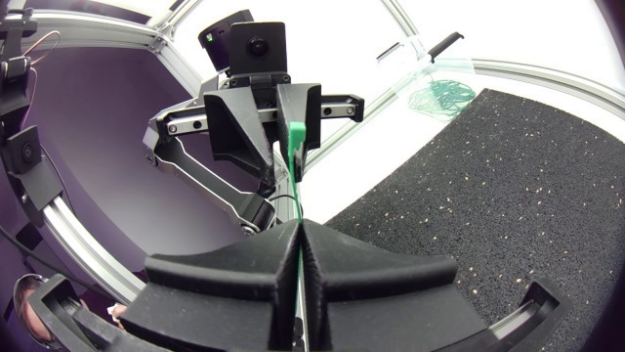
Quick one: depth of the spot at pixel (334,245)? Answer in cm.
6.2 centimeters
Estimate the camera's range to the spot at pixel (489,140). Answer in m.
0.299 meters
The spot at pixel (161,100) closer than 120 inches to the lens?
Yes
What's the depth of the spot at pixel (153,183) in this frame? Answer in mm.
1492 millimeters
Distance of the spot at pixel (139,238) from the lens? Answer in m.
1.095 meters
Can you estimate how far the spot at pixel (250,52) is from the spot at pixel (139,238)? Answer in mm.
1499 millimeters
